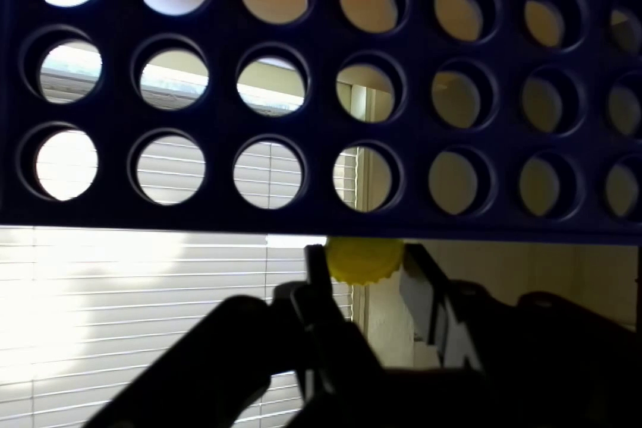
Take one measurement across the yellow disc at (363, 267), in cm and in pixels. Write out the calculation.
Actual span ≈ 1.8 cm
Endpoints: (363, 285), (365, 237)
Span in pixels = √((365 − 363)² + (285 − 237)²) = 48 px
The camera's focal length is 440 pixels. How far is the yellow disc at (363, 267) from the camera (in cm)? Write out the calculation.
Depth = focal length × actual span ÷ span in pixels = 440 × 1.8 ÷ 48 = 16.5 cm
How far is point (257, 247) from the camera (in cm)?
69.8
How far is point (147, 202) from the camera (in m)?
0.145
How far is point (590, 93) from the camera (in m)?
0.168
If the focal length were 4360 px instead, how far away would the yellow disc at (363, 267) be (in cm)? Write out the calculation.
Depth = focal length × actual span ÷ span in pixels = 4360 × 1.8 ÷ 48 = 163.5 cm
